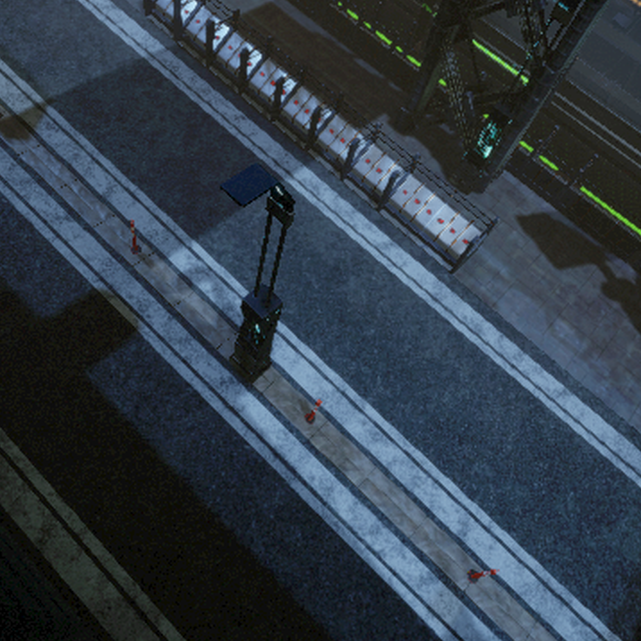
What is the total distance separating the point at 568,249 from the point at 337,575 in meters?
9.71

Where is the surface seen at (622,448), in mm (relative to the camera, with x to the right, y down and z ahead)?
(6303, 2675, 11878)

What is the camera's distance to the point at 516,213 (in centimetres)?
1459

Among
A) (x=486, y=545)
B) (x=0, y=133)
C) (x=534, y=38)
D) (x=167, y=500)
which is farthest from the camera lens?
(x=0, y=133)

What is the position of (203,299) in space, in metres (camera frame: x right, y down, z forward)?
(-2.37, -0.41, 11.66)

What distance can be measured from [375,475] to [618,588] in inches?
193

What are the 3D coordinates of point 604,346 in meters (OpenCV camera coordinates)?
(6.53, 0.60, 13.08)

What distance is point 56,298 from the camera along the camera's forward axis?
11.1 meters

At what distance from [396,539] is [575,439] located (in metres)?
4.48

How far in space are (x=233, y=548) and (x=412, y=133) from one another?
1122 cm

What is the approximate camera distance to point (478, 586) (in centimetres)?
998

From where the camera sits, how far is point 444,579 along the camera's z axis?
9977mm

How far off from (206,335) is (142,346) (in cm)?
122

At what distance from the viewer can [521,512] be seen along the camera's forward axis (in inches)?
425

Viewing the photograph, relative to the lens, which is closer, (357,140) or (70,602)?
(70,602)

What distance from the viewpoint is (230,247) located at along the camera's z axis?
12413mm

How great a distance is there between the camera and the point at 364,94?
15687mm

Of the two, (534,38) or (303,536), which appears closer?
(303,536)

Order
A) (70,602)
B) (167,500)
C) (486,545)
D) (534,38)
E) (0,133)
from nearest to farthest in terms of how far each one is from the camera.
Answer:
(70,602), (167,500), (486,545), (534,38), (0,133)

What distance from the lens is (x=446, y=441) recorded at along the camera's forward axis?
1120cm

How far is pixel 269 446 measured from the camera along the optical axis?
10.5m

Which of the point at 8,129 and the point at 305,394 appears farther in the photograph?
the point at 8,129

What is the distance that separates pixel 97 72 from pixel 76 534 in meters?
10.8
